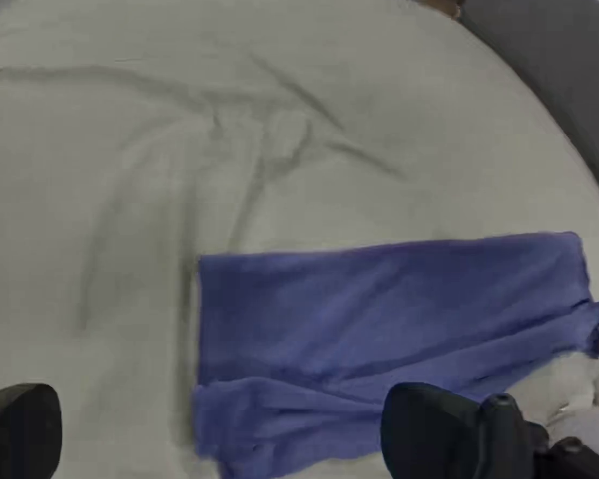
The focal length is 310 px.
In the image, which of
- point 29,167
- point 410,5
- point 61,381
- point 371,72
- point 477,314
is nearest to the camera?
point 61,381

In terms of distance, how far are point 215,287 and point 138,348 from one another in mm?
73

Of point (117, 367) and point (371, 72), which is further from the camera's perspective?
point (371, 72)

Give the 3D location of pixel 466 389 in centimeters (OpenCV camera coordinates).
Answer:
(16.4, 13.5, 24.6)

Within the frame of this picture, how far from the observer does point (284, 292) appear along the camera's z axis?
23.6cm

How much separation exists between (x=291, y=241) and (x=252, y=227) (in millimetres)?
36

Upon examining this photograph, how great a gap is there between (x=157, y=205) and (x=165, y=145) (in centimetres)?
7.7

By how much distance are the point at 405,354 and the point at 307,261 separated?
0.382 feet

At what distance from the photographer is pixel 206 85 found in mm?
345

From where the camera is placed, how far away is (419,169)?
37.3cm

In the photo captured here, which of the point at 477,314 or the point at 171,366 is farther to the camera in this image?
the point at 477,314

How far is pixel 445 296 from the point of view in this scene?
0.285 meters

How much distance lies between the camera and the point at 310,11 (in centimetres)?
59.8

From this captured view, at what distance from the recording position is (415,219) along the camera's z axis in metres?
0.326

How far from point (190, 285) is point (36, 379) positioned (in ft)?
0.454

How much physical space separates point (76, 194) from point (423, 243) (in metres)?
0.340

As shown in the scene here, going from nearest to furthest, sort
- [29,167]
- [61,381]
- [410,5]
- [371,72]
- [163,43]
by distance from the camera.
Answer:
[61,381], [29,167], [163,43], [371,72], [410,5]

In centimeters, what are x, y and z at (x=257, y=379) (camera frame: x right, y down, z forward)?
(-2.5, 9.8, 19.9)

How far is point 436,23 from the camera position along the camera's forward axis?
939mm

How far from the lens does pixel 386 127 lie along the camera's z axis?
0.398 meters

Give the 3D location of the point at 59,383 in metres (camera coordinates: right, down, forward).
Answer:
(-0.160, 0.104, 0.151)

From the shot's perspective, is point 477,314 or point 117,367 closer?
point 117,367

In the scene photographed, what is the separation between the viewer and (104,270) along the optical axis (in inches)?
7.90
